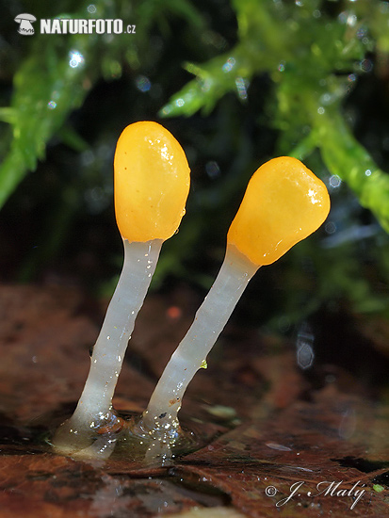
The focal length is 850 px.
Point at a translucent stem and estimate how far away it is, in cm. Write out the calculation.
Location: (110, 345)
Opposite edges: (71, 448), (148, 241)
Span in pixels = sqrt((148 - 71)**2 + (448 - 241)**2) = 221 px
Real span ~ 1.7 cm
Depth = focal length * real span / span in pixels = 850 * 1.7 / 221 = 6.5 cm
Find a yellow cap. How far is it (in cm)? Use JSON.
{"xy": [149, 183], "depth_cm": 6.0}
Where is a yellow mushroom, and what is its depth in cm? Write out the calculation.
Location: (143, 243)
Opposite edges: (84, 455), (163, 127)
Span in pixels = sqrt((163 - 84)**2 + (455 - 127)**2) = 337 px
Real span ~ 2.5 cm
Depth = focal length * real span / span in pixels = 850 * 2.5 / 337 = 6.3 cm
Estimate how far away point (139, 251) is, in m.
0.06
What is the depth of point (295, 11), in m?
0.10
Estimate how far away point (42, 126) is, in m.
0.09
